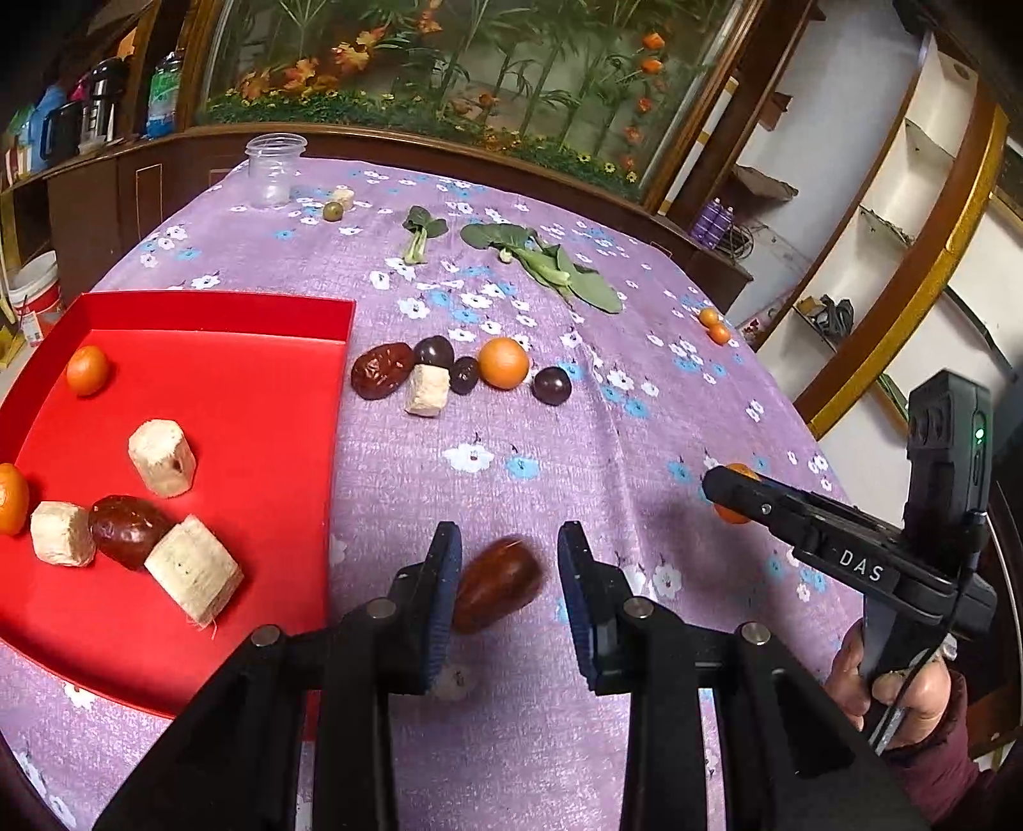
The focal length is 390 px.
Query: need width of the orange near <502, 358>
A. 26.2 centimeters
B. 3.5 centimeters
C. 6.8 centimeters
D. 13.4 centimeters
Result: B
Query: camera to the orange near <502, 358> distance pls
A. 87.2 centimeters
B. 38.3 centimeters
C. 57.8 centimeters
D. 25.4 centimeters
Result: D
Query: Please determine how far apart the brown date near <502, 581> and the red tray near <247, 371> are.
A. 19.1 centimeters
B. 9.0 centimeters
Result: A
